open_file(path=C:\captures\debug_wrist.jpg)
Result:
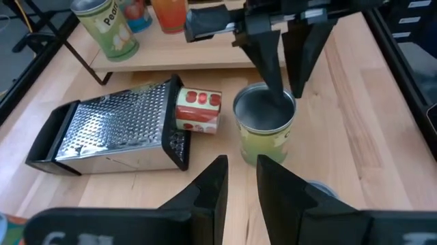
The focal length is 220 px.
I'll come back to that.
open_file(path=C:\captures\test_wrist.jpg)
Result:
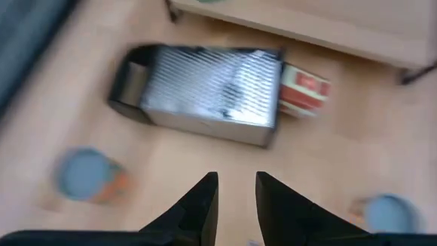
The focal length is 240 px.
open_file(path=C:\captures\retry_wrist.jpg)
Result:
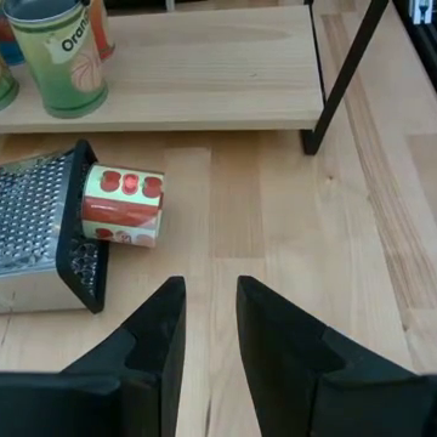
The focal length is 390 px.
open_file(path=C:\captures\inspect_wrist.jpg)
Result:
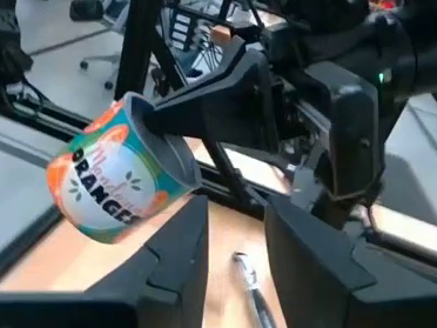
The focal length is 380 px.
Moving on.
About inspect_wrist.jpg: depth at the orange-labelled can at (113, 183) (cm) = 18.7
